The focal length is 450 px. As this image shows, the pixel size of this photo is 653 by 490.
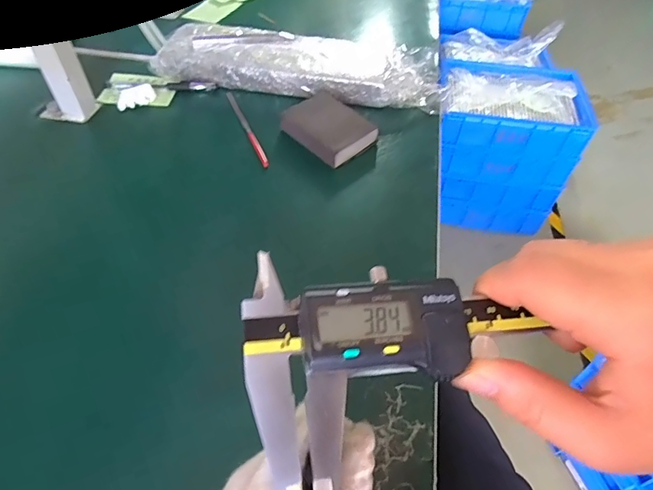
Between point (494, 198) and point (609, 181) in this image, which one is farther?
point (609, 181)

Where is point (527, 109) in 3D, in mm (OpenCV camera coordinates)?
(520, -350, 1169)

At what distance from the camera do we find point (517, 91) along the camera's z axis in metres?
1.20

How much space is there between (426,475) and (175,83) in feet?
1.75

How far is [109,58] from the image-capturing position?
0.62 m

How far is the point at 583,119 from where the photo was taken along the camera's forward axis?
1153 mm

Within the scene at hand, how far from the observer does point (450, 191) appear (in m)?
1.30

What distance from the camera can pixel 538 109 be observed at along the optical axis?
46.01 inches

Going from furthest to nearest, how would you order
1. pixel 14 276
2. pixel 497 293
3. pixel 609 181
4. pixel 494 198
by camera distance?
pixel 609 181, pixel 494 198, pixel 14 276, pixel 497 293

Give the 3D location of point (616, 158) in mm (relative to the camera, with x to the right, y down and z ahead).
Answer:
(1225, -363, 1903)

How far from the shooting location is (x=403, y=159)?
51.6 centimetres

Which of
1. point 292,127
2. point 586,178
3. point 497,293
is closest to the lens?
point 497,293

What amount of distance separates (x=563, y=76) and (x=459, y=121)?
37.6 centimetres

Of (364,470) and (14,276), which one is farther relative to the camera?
(14,276)

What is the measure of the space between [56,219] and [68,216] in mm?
17

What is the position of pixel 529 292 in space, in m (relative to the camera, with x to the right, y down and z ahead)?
(0.071, 0.017, 0.159)

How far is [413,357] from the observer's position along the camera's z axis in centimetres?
15.5

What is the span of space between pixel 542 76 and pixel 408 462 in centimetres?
123.5

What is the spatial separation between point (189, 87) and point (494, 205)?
0.98 metres

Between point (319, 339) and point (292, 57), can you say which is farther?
point (292, 57)

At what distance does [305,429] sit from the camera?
0.15 metres

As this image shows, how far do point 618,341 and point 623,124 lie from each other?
216.8 cm

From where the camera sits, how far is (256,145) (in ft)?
1.69
